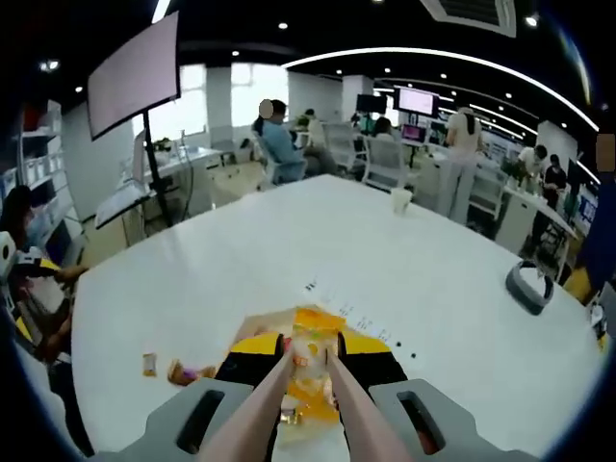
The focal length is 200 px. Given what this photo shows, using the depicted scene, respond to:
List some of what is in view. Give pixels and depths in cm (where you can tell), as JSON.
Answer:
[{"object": "white table", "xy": [385, 279], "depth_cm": 40.1}, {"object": "yellow-orange packaged snack", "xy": [313, 361]}]

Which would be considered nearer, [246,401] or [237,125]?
[246,401]

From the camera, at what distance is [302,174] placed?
1.845 m

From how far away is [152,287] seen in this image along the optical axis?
0.349 meters

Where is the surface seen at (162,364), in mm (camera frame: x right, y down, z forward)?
(-240, 203, 214)

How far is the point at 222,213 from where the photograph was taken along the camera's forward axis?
25.08 inches

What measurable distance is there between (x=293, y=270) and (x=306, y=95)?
587.4cm

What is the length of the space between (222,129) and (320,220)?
4.465 m

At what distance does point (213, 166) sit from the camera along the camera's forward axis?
394.3 centimetres

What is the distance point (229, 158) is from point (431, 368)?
4.858 m

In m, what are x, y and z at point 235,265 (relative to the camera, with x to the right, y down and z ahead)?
(-0.169, 0.060, 0.430)

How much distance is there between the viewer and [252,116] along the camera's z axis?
4.207 metres

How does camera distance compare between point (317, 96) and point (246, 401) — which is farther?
point (317, 96)

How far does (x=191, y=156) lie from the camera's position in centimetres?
177.6

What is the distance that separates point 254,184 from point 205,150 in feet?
4.003

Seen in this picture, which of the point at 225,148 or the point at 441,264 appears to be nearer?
the point at 441,264

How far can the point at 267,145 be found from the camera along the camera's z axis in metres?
1.561

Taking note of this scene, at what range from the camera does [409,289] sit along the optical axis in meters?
0.375
